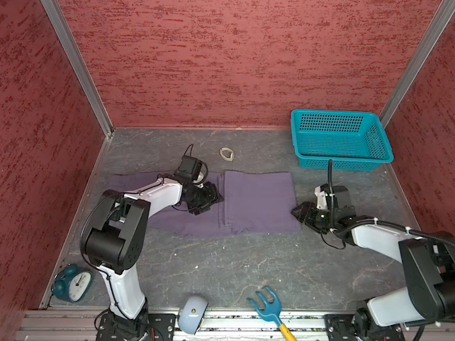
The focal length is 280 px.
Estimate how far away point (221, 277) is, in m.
0.845
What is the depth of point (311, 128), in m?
1.214
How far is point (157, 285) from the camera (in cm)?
82.7
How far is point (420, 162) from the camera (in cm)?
101.0
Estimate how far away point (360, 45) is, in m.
0.970
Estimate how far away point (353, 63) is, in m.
1.022
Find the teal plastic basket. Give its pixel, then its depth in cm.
(357, 141), 122.9 cm
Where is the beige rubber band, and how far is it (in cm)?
(231, 158), 111.4 cm
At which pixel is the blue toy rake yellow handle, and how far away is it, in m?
(272, 311), 0.767 m
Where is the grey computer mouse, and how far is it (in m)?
(192, 311), 0.696 m
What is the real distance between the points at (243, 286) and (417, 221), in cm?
68.8
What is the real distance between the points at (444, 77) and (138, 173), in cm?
110.2
